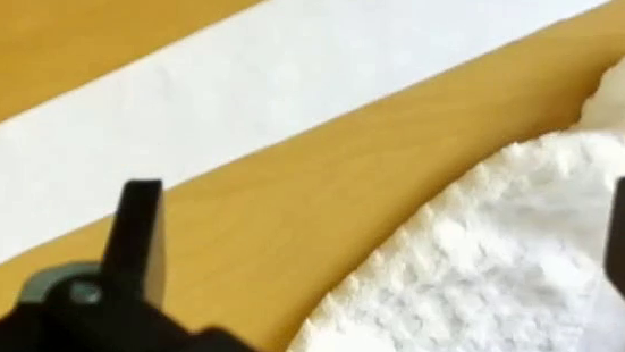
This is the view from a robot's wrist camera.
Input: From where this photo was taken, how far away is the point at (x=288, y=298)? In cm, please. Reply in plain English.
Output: The point at (x=288, y=298) has a depth from the camera of 48.4 centimetres.
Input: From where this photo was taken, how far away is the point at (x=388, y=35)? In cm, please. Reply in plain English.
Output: The point at (x=388, y=35) has a depth from the camera of 41.9 centimetres.
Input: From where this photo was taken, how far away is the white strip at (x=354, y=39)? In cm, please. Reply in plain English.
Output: The white strip at (x=354, y=39) has a depth from the camera of 41.8 centimetres.
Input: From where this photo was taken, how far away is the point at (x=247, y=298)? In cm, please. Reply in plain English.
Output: The point at (x=247, y=298) has a depth from the camera of 48.1 centimetres.
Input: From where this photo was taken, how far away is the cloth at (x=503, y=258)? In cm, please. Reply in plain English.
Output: The cloth at (x=503, y=258) has a depth from the camera of 45.7 centimetres.
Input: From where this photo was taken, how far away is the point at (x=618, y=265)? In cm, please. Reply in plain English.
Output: The point at (x=618, y=265) has a depth from the camera of 16.6 centimetres.
